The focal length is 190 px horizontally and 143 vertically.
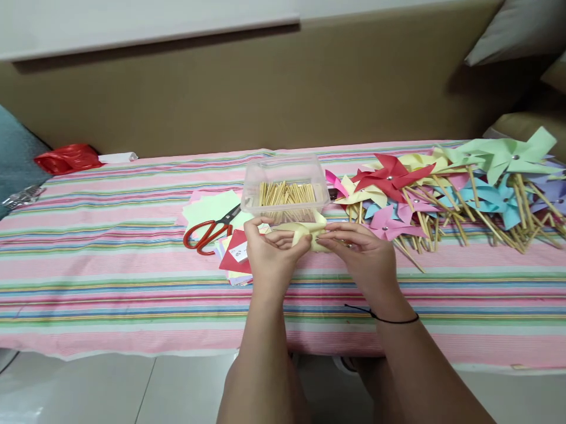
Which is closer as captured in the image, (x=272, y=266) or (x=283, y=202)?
(x=272, y=266)

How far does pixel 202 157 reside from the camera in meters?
0.639

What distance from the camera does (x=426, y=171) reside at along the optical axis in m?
0.350

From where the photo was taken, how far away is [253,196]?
18.91 inches

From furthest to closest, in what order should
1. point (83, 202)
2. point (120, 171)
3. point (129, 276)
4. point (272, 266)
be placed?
1. point (120, 171)
2. point (83, 202)
3. point (129, 276)
4. point (272, 266)

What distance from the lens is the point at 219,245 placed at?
357 mm

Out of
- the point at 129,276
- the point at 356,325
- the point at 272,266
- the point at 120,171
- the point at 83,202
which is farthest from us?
the point at 120,171

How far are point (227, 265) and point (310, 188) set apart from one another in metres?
0.316

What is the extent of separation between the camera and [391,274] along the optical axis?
217 mm

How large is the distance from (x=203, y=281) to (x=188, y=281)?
2.9 centimetres

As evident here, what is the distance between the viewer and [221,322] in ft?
0.980

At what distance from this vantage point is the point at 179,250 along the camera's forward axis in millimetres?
386

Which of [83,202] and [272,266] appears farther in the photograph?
[83,202]

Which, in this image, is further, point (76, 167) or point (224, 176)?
point (76, 167)

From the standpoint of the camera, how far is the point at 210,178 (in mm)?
552

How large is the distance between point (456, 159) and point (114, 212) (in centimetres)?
76.9

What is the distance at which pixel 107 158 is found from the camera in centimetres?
66.9

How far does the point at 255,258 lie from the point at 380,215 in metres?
0.282

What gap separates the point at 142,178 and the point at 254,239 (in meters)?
0.565

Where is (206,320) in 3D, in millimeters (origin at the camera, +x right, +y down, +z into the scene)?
(-127, 238, 301)

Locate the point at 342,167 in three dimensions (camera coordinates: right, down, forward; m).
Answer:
(0.179, -0.178, 0.584)

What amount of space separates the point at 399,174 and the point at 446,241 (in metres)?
0.200

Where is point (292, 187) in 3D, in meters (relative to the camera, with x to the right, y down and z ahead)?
(0.024, -0.085, 0.491)
